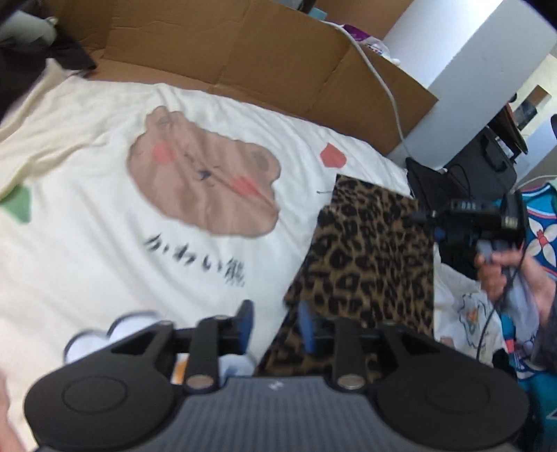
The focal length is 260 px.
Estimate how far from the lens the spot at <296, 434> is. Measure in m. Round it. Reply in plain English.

It's 0.04 m away.

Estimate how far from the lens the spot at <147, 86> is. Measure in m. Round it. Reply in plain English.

It's 0.32 m away.

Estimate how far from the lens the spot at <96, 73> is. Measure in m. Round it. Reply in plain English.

It's 0.32 m away.

